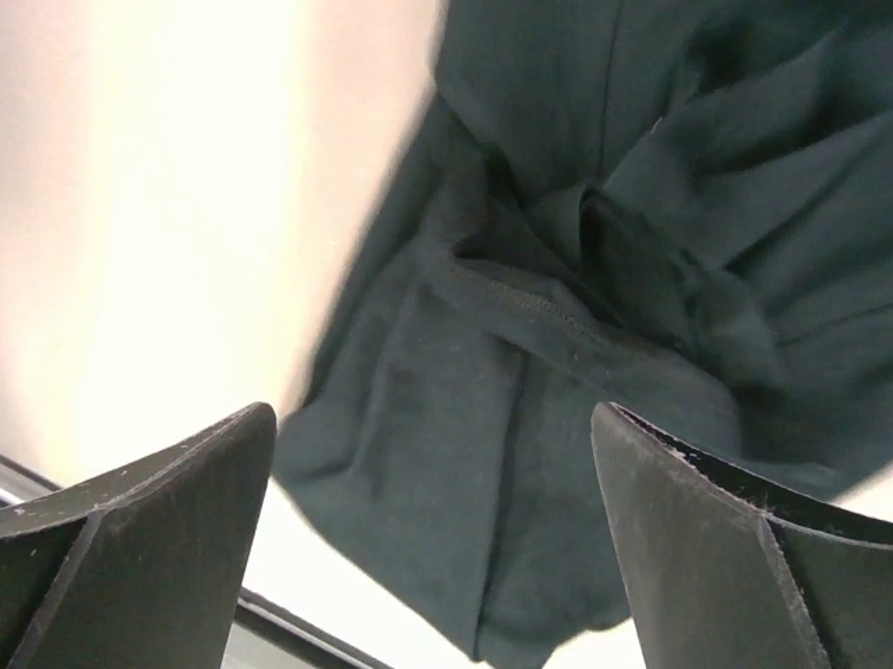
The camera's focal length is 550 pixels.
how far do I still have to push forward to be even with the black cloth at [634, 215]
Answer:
around 7.4 cm
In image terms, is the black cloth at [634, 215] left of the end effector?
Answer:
no
